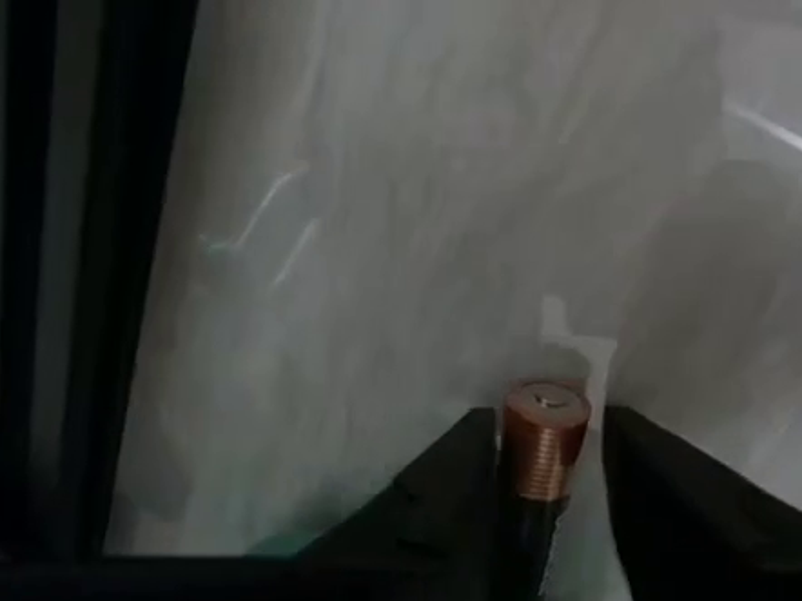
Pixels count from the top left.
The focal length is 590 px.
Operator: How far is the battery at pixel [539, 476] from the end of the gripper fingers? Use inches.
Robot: 0.6 inches
